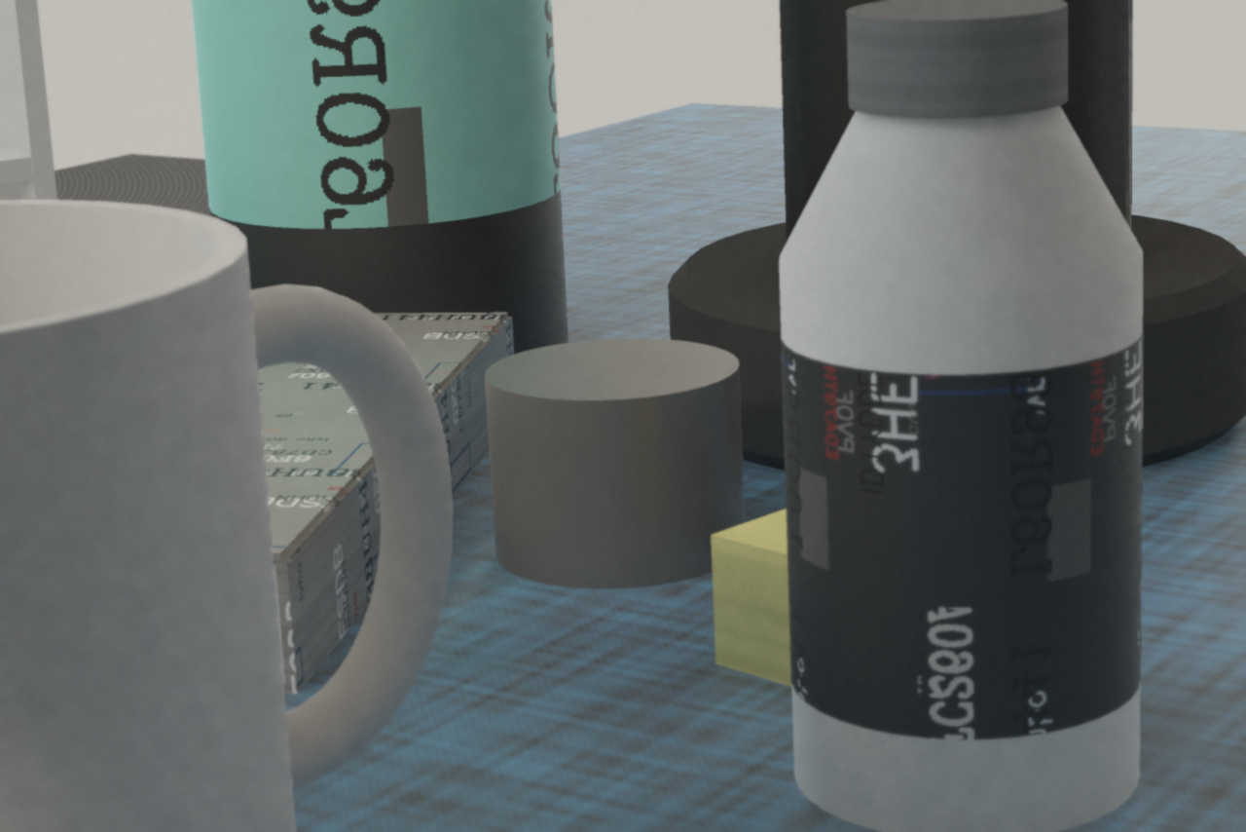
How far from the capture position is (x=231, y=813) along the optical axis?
0.946 ft

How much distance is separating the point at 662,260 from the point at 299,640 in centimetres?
34.7

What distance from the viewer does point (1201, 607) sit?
1.469 feet

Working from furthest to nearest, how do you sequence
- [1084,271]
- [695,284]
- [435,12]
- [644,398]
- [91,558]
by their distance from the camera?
[435,12] > [695,284] > [644,398] > [1084,271] > [91,558]

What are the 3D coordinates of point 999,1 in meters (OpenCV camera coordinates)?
(0.052, -0.057, 0.360)

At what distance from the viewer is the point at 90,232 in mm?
326

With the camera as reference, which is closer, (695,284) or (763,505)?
(763,505)

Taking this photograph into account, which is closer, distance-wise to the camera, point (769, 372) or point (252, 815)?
point (252, 815)

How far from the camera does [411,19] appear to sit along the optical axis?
0.600 m

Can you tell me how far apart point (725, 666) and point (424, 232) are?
0.211m

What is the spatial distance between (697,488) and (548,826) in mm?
114

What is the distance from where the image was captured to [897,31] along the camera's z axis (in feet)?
1.129

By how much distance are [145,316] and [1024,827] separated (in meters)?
0.154

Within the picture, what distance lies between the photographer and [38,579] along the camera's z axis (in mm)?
263

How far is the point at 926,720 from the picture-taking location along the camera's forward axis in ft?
1.168

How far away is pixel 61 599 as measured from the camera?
0.265 m

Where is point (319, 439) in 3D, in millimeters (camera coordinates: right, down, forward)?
(-57, 4, 488)

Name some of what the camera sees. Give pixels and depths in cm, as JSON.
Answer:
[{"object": "mug", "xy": [182, 526], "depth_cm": 27.6}, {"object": "bottle", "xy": [963, 439], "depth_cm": 34.5}]
